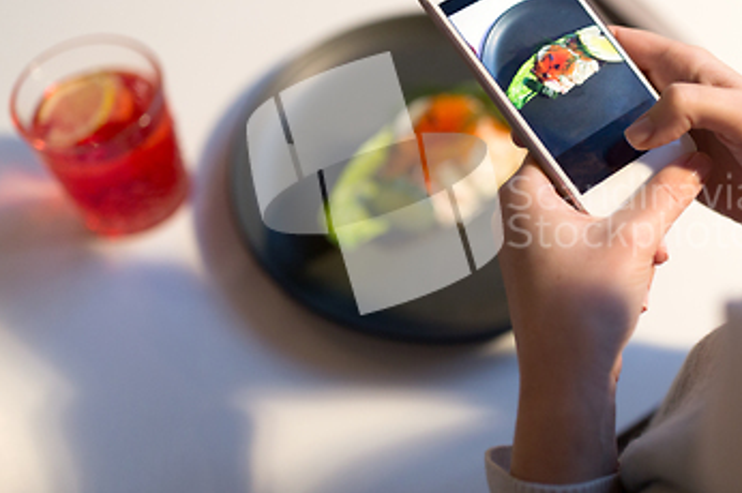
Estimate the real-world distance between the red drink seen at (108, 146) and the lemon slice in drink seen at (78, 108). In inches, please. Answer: approx. 1.9 in
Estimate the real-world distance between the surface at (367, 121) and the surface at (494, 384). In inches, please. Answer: approx. 7.1 in
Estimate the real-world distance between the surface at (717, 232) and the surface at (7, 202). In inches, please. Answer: approx. 16.6 in
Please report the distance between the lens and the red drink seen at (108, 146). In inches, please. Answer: approx. 21.4 in
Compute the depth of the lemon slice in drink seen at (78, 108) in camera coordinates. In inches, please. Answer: approx. 22.6 in
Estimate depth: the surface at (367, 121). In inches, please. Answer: approx. 24.3 in
